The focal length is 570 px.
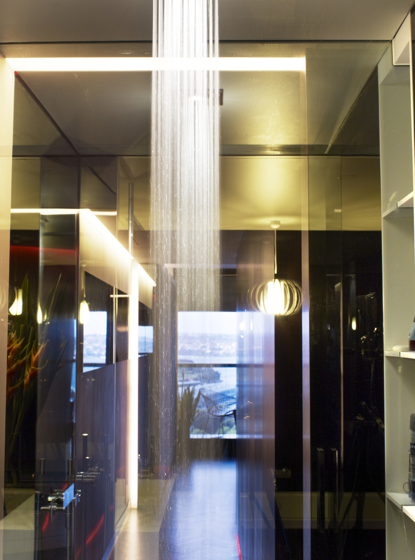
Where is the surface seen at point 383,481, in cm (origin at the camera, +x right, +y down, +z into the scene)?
(62, 71, 203)

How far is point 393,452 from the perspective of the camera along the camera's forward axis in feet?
6.67

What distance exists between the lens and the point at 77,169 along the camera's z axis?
6.92 feet

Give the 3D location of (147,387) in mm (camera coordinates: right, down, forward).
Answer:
(-213, 381, 2037)

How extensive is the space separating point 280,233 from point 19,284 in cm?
98

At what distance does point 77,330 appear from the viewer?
206cm

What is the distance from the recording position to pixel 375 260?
6.79 ft

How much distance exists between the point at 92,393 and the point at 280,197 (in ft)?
3.22

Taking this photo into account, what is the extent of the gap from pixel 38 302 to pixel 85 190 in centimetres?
45

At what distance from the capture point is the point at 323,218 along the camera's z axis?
206 cm

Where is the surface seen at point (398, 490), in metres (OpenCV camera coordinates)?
(0.67, 0.73, 2.02)

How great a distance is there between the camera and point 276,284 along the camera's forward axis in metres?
2.06

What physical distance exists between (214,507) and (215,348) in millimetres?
543

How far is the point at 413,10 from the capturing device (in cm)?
184

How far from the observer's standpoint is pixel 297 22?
6.46 feet

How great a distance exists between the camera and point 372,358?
2.05 meters

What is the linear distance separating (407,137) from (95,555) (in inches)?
73.0

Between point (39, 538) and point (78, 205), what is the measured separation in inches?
47.5
